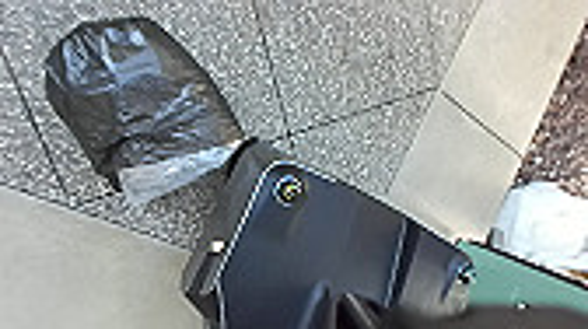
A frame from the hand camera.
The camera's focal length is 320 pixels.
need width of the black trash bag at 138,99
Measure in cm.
about 25.2 centimetres
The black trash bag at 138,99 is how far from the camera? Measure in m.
about 0.577 metres
